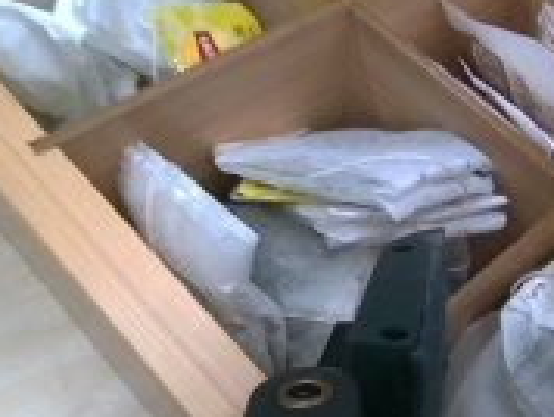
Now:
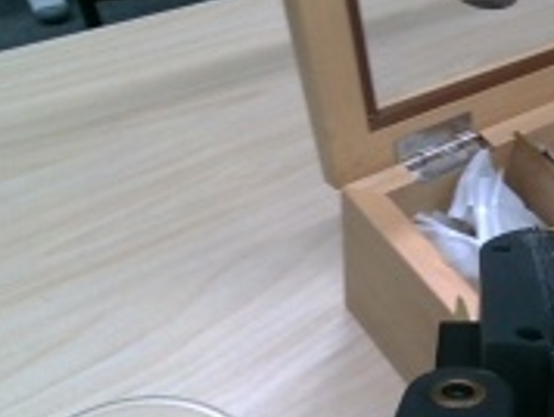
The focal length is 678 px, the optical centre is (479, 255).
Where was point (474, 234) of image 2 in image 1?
[50, 5]
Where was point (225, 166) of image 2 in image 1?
out of view
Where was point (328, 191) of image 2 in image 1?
out of view
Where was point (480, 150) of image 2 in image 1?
out of view
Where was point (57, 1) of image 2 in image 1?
out of view
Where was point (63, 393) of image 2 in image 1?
out of view
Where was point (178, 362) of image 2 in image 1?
out of view
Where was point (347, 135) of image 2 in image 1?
out of view
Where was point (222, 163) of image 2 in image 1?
out of view
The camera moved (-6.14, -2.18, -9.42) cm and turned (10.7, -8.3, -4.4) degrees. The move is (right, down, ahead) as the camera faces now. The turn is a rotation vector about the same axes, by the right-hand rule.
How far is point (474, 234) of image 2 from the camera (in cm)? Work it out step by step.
Match in image 1: (50, 5)
Lens distortion: small
Without the rotation = (50, 5) rotated by (-10.7, 8.3, 4.4) degrees = (207, 129)
Parallax in x = 207 - 474 = -267 px
Pixels from centre = 207 - 479 = -272 px
Depth = (focal length * move right - pixels from centre * move ahead) / parallax = (678 * (-6.14) - (-272) * (-9.42)) / (-267) = (-4162.92 - 2562.24) / (-267) = -6725.16 / (-267) = 25.2 cm
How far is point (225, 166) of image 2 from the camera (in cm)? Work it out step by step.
Match in image 1: out of view, so can't triangulate
Depth by eye ≈ 36.3 cm
